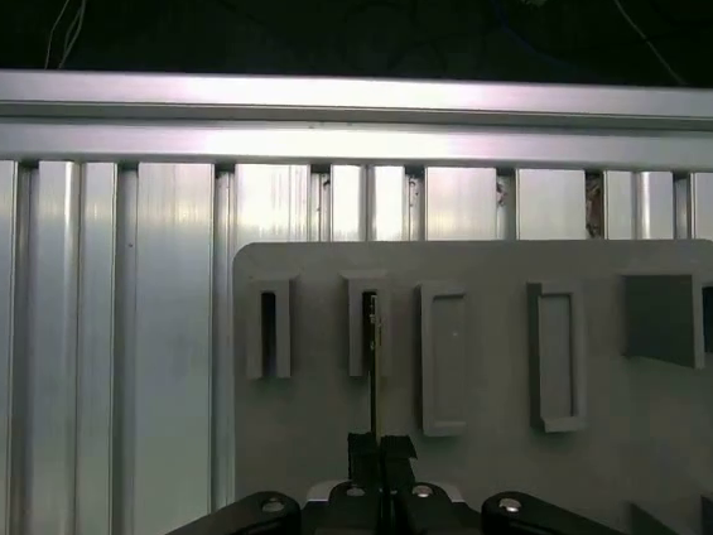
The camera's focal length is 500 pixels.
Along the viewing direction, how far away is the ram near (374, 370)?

17.2cm

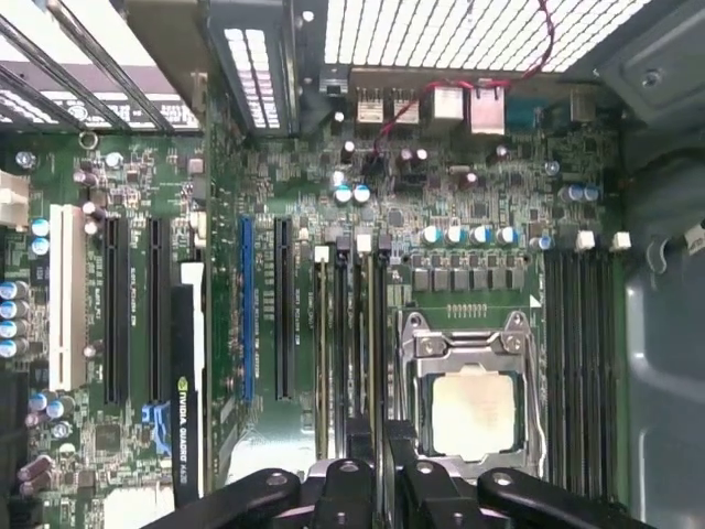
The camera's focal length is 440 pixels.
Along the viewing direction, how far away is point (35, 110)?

18.9cm

